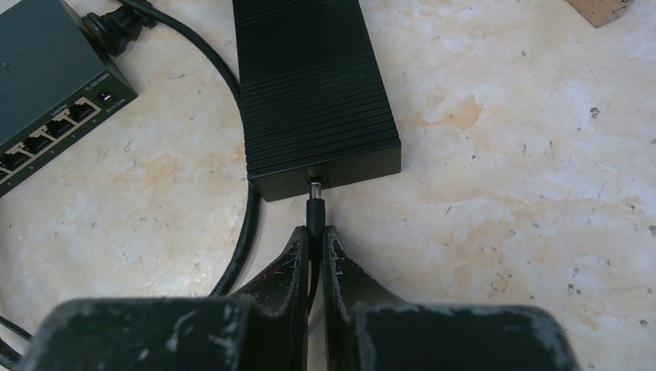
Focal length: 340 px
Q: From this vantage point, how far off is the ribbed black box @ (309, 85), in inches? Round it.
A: 6
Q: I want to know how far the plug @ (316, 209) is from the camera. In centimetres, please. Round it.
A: 14
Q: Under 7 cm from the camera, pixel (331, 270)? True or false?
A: false
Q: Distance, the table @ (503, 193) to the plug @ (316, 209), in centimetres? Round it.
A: 8
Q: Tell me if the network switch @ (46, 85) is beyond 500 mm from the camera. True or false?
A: false
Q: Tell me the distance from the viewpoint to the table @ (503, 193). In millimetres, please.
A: 148
